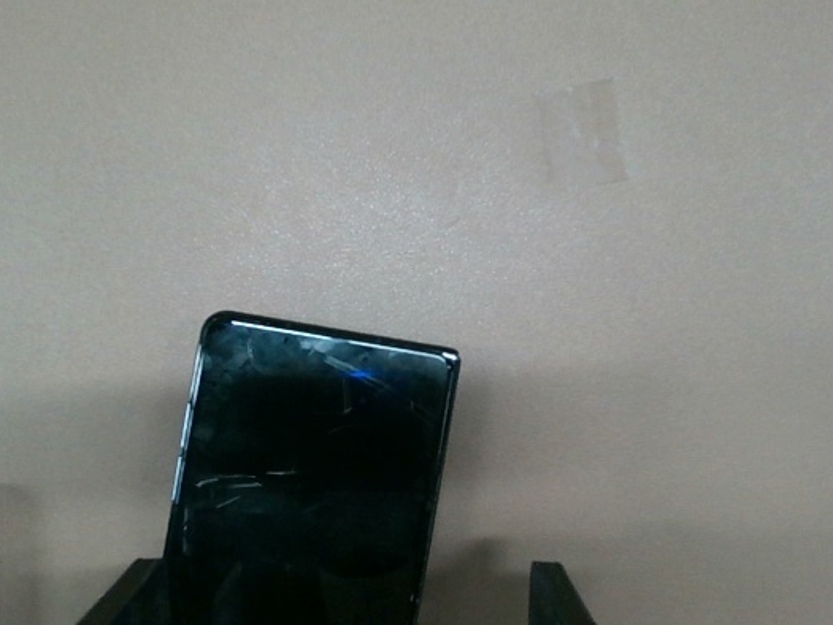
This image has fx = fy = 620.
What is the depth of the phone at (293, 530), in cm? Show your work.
True size ≈ 6.7 cm
Endpoints: (171, 510), (426, 552)
Apparent size = √((426 − 171)² + (552 − 510)²) = 258 px
Distance from the camera = focal length × true size ÷ apparent size = 620 × 6.7 ÷ 258 = 16.1 cm
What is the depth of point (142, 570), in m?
0.142
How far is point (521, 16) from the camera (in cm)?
17.5
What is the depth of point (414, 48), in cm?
17.4
